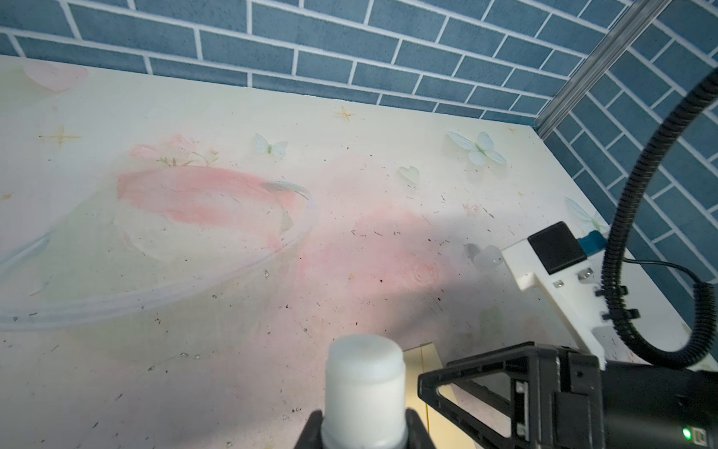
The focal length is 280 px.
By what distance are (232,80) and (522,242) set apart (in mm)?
441

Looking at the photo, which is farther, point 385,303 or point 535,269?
point 385,303

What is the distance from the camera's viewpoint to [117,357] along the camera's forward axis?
0.646 ft

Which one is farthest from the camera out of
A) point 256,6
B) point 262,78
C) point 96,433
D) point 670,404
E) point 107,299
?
point 262,78

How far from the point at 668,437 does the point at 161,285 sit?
347 millimetres

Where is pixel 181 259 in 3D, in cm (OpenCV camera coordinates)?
(-15.9, 3.0, 25.3)

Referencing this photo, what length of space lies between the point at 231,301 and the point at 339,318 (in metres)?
0.097

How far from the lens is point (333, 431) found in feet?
0.221

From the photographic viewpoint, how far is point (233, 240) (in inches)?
10.97

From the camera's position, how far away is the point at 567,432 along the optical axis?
13.5 cm

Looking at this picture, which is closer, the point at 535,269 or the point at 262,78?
the point at 535,269

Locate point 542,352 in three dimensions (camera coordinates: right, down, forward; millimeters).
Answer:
(101, 66, 148)

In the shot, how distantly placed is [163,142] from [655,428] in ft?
1.496

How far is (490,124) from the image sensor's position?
604 millimetres

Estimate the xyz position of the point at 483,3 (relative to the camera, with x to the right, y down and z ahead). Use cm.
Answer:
(18.5, -30.3, 45.8)

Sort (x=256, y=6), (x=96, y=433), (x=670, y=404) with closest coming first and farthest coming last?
(x=670, y=404) < (x=96, y=433) < (x=256, y=6)

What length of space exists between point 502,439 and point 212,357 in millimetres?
209

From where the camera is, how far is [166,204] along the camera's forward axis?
0.281m

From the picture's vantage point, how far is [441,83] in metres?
0.543

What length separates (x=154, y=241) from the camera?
25.6 cm

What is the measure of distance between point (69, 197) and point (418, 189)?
37.6cm

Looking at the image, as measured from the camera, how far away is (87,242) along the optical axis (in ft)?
0.785

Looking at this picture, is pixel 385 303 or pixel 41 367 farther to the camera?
pixel 385 303
